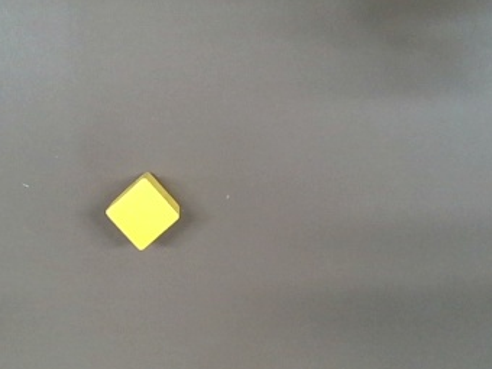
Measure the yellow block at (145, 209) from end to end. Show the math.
Actual size ≈ 5.5 cm
Edges: (121, 231), (167, 191)
Apparent size = √((167 − 121)² + (231 − 191)²) = 61 px
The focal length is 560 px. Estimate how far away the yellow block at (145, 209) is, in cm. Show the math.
Depth = focal length × actual size ÷ apparent size = 560 × 5.5 ÷ 61 = 50.5 cm
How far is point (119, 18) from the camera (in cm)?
52.9
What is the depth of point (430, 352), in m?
0.579
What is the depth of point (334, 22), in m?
0.530
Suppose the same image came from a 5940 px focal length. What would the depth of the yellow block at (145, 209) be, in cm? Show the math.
Depth = focal length × actual size ÷ apparent size = 5940 × 5.5 ÷ 61 = 535.6 cm
